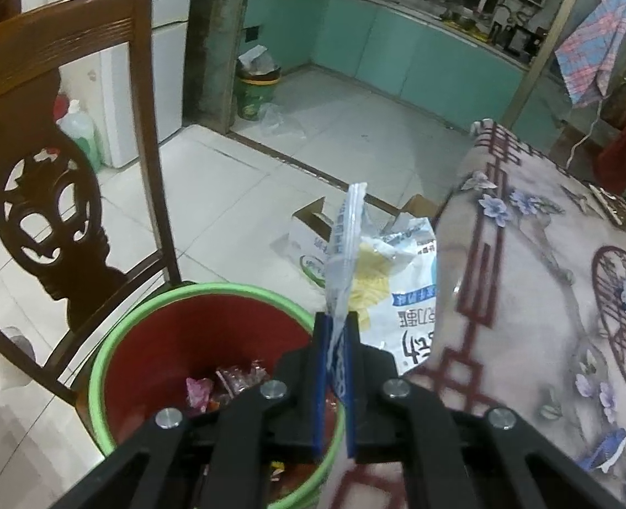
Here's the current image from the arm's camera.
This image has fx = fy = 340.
Let me know the depth of the spot at pixel (136, 71). Use a full sentence.
The spot at pixel (136, 71) is at a depth of 36.0 cm.
Estimate the real-world distance between the spot at pixel (132, 260) and the spot at pixel (136, 71). Use a full sentence.
The vector from the spot at pixel (132, 260) to the spot at pixel (136, 71) has a length of 90.6 cm.
what's the real distance the spot at pixel (196, 249) to the spot at pixel (506, 285)
Use a full sentence.
Measured in 3D, the distance from the spot at pixel (196, 249) to the spot at pixel (506, 285) is 108.8 cm.
